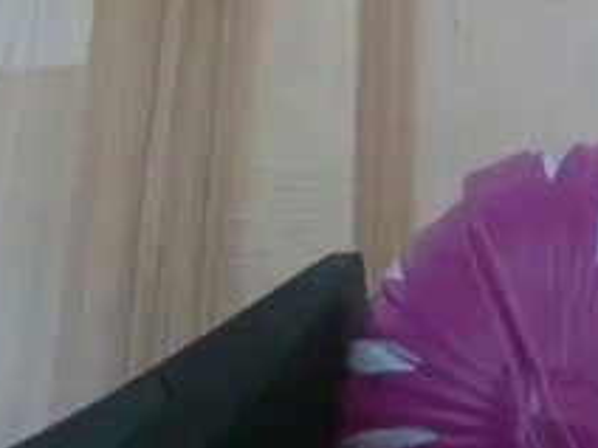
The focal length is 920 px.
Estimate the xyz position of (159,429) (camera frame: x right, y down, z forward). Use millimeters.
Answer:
(-9, 14, 70)

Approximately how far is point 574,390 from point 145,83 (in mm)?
84

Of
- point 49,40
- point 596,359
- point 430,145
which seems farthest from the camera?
point 49,40

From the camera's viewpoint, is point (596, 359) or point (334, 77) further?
point (334, 77)

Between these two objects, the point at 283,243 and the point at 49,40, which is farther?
the point at 49,40

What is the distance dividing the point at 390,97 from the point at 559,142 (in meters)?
0.023

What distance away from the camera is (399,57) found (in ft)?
0.400

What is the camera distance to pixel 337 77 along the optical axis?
125 millimetres

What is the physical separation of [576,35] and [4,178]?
0.083 metres

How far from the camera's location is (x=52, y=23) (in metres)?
0.144

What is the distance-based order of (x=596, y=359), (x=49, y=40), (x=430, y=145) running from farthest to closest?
(x=49, y=40)
(x=430, y=145)
(x=596, y=359)

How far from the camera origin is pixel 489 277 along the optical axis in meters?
0.079

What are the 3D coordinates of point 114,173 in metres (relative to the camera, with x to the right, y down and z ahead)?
(-0.024, -0.007, 0.135)

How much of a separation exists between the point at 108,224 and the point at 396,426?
0.215ft

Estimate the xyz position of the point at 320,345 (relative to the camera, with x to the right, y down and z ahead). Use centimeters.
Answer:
(0.2, 1.1, 8.8)

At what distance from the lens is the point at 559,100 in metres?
0.112

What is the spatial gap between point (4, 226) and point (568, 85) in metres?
0.080

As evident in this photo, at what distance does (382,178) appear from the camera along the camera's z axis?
0.392ft

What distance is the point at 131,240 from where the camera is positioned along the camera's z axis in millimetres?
132

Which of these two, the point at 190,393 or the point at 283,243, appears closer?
the point at 190,393

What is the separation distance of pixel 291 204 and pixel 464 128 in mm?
25

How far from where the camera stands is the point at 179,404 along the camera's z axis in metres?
0.074

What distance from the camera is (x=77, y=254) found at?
0.441 feet
